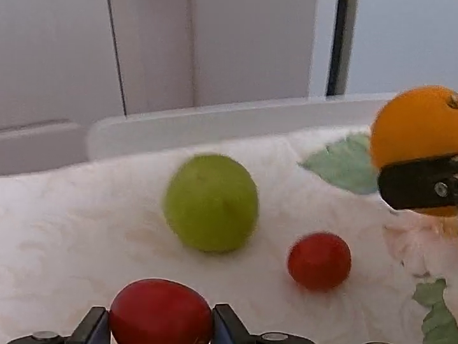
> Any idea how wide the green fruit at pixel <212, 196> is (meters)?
0.050 m.
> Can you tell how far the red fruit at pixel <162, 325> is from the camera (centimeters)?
13.8 cm.
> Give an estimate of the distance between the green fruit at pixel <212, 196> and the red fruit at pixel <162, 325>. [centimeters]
11.1 cm.
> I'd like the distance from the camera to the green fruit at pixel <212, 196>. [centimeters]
23.8 cm.
